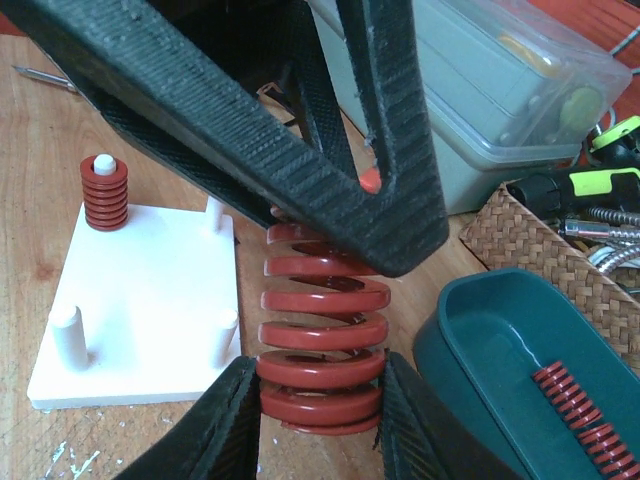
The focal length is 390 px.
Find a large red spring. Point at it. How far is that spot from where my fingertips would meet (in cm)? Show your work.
Where the fingertips would meet: at (320, 372), depth ≈ 9.6 cm
Large red spring: at (610, 454), depth ≈ 30.5 cm
Ahead = object depth - fingertip depth = 30.5 - 9.6 = 20.9 cm
Right of the fingertips ≈ 23.2 cm
Down from the fingertips ≈ 13.9 cm
Distance = √(ahead² + right² + down²) = √(20.9² + 23.2² + 13.9²) = 34.2 cm
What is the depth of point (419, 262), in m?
0.072
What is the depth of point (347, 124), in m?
0.574
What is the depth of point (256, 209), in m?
0.104
